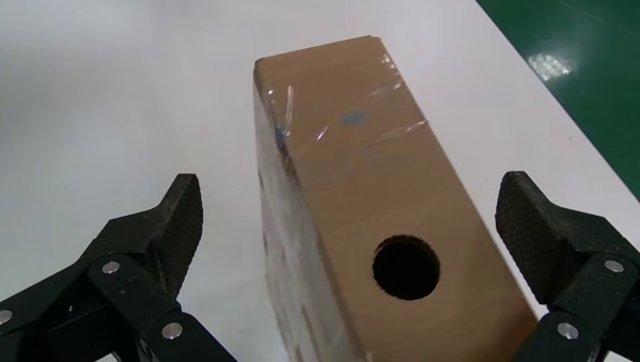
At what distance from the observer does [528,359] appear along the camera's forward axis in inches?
2.99

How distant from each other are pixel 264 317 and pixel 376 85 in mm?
241

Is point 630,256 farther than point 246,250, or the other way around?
point 246,250

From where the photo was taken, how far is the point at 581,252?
4.22 inches

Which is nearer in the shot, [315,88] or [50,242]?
[315,88]

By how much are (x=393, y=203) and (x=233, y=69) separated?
14.23 inches

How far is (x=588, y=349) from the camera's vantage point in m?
0.077

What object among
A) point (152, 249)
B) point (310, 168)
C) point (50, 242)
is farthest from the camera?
point (50, 242)

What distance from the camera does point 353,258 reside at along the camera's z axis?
0.132 meters

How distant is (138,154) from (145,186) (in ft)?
0.113

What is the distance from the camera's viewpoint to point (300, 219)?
0.503ft

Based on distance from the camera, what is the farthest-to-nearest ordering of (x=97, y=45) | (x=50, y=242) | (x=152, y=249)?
(x=97, y=45)
(x=50, y=242)
(x=152, y=249)

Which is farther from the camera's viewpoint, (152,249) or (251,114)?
(251,114)

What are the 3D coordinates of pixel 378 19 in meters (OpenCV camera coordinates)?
(0.064, -0.177, 0.504)

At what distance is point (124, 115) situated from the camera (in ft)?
1.425

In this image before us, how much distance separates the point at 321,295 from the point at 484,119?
13.74 inches

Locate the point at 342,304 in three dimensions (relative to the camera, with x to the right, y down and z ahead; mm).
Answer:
(6, 33, 127)

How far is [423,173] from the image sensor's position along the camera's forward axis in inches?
5.75

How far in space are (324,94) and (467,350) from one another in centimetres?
9.1

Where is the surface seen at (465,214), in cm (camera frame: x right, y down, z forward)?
(4.4, 1.0, 14.0)

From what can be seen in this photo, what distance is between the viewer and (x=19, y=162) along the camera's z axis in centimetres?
40.8

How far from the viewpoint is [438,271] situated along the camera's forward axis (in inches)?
5.21

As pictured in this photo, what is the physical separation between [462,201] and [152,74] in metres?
0.397
